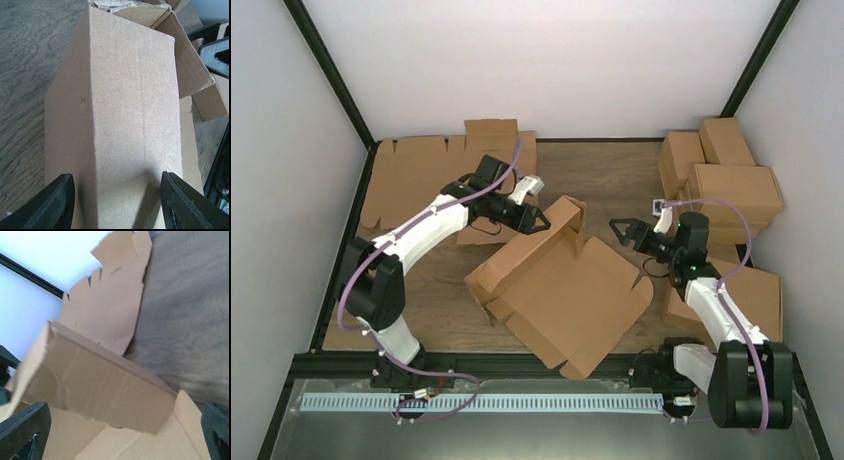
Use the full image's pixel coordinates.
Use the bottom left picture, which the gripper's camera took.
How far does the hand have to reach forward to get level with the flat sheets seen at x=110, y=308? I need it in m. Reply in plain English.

The gripper's remaining advance to be level with the flat sheets seen at x=110, y=308 is 0.429 m.

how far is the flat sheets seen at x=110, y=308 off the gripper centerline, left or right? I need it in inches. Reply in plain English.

The left-right offset of the flat sheets seen at x=110, y=308 with respect to the end effector is 1.6 in to the left.

